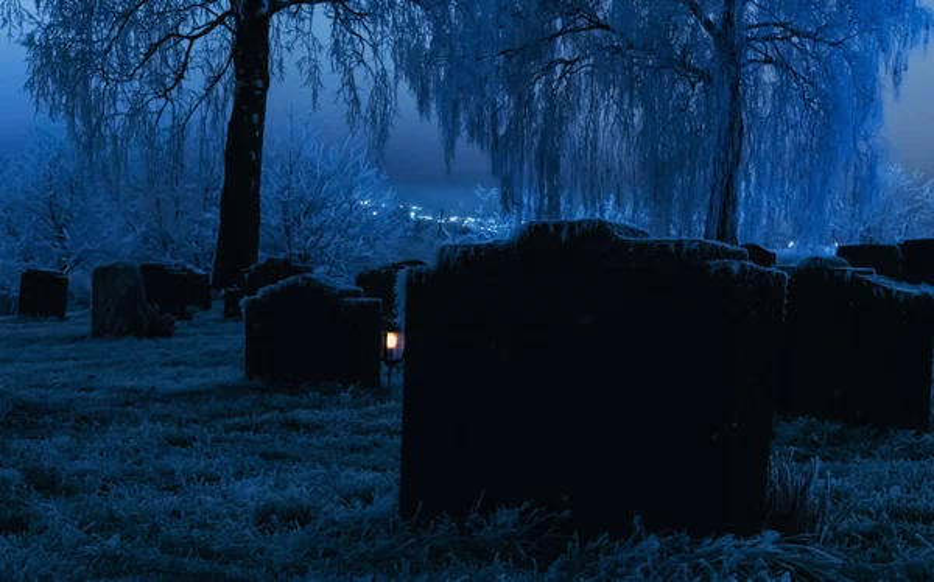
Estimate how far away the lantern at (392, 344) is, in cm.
629.3
